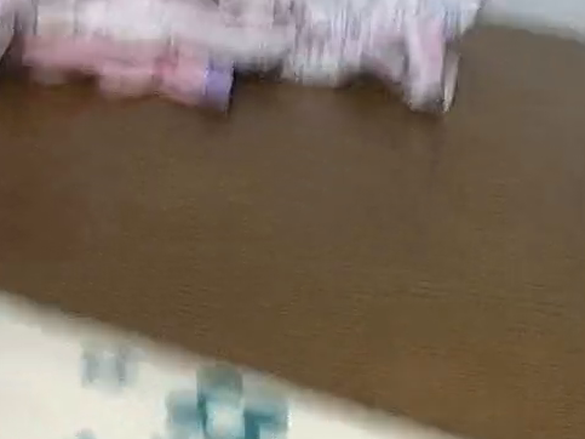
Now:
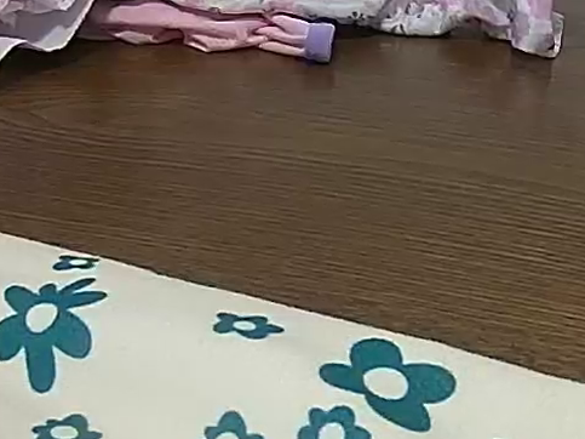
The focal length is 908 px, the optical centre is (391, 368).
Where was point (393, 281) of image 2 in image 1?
[273, 323]
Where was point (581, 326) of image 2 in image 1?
[444, 372]
